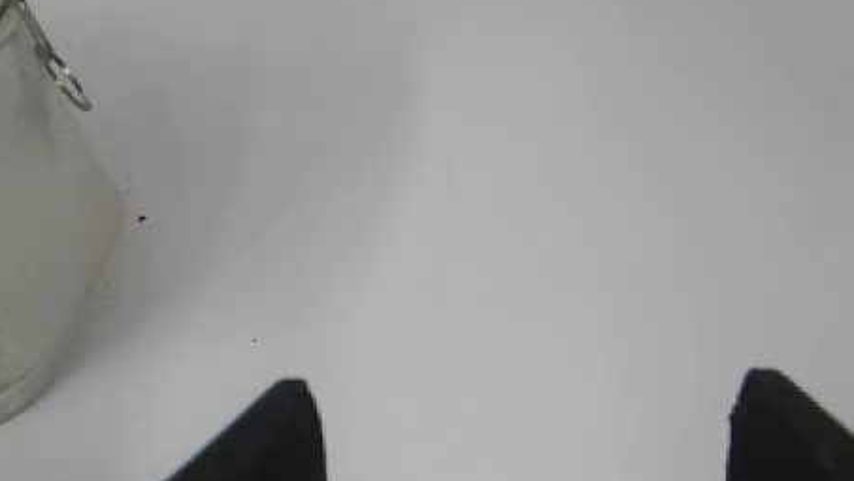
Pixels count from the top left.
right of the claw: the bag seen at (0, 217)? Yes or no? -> No.
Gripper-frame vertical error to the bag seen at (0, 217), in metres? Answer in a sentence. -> The TCP, moving up or down in gripper coordinates to center on the bag seen at (0, 217), needs to go 0.044 metres down.
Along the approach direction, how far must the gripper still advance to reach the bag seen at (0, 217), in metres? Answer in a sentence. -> For the fingertips to be even with the bag seen at (0, 217), the arm must advance 0.196 metres.
